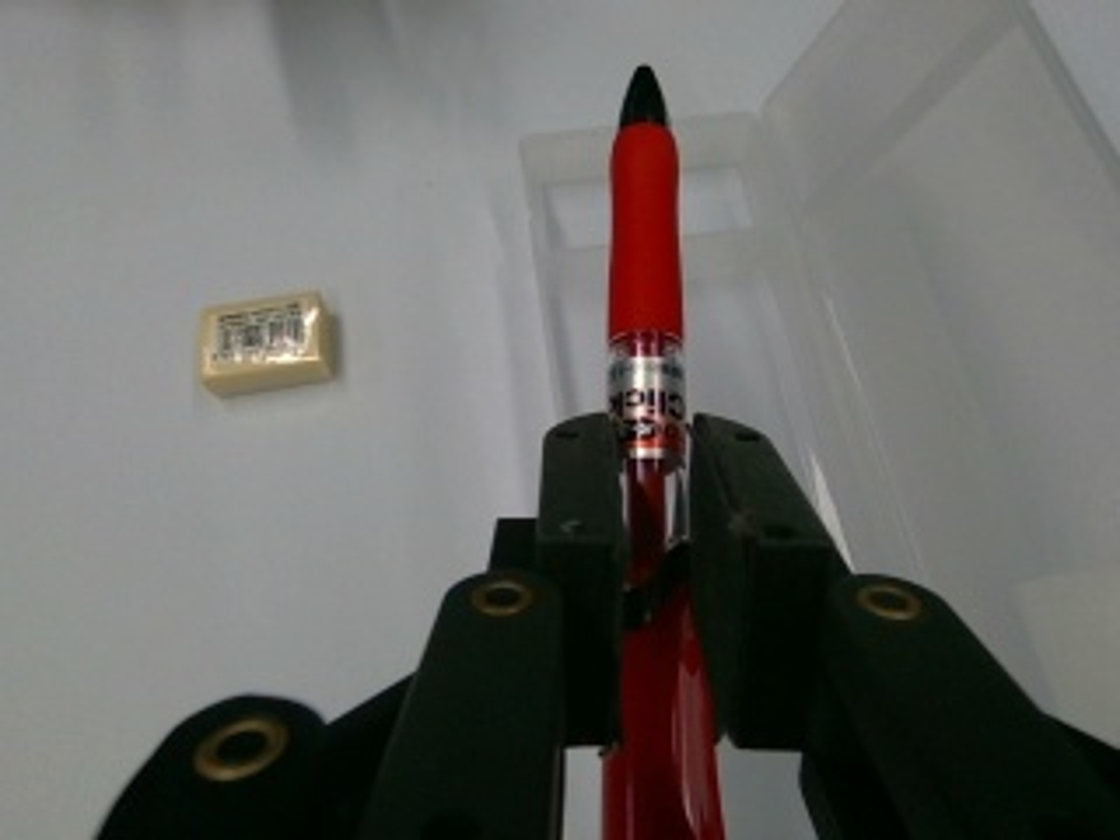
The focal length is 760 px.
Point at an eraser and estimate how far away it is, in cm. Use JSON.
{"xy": [264, 337], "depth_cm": 20.3}
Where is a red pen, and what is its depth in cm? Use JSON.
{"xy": [642, 225], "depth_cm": 9.7}
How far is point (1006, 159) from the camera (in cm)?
15.2
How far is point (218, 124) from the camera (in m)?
0.25
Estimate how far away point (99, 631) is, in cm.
18.5
